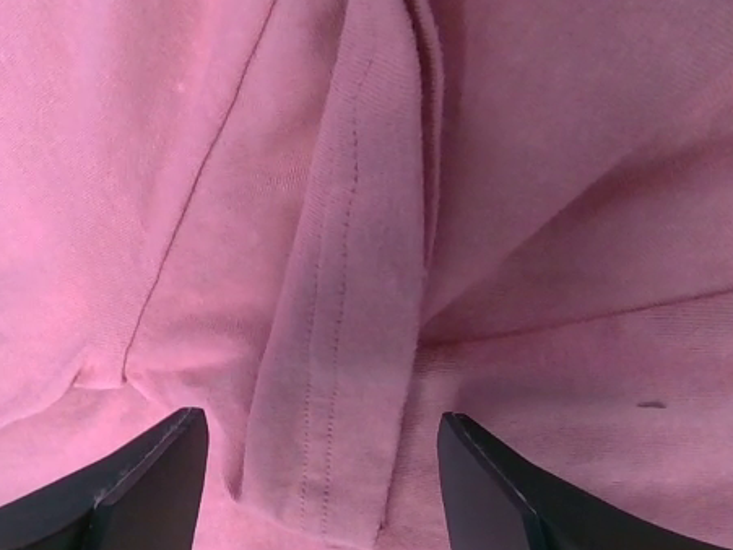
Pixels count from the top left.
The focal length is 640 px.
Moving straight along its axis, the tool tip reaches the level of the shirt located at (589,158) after 2 centimeters.
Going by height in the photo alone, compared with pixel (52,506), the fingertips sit higher.
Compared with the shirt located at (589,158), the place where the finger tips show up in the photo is lower.
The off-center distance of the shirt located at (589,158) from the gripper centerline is 5 centimeters right.
